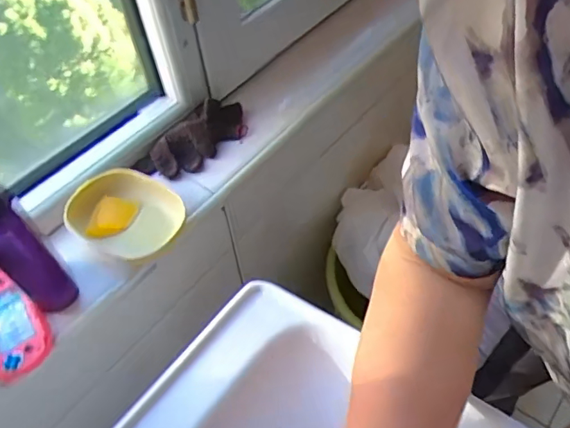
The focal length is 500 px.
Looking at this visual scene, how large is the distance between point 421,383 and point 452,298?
0.06 m

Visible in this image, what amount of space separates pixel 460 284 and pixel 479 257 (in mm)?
31

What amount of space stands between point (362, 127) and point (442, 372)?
76.3 centimetres

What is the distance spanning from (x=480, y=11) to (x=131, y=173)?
1.731ft

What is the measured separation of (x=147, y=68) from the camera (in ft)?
2.50

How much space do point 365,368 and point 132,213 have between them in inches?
17.57

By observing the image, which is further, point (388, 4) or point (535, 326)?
point (388, 4)

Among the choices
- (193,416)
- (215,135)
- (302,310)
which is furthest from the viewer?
(215,135)

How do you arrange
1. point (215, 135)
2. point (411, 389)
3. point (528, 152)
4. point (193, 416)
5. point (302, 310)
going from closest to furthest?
1. point (528, 152)
2. point (411, 389)
3. point (193, 416)
4. point (302, 310)
5. point (215, 135)

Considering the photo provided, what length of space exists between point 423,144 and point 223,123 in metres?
0.47

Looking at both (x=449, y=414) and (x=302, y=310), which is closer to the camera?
(x=449, y=414)

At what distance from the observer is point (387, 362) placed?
304mm

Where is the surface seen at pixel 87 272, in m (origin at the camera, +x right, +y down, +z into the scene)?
(-0.228, 0.068, 0.590)

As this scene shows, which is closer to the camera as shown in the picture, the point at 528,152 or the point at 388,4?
the point at 528,152

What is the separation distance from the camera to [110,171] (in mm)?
658

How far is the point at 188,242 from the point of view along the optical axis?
68.8cm

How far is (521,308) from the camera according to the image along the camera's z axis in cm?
31.0

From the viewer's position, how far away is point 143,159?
2.329 feet

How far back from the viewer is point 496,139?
0.23m

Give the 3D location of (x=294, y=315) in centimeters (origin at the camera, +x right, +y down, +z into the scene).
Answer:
(0.8, 8.6, 42.5)

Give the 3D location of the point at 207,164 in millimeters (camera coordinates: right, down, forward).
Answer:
(-108, -69, 703)

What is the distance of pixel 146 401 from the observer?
385mm

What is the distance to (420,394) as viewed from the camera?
298mm
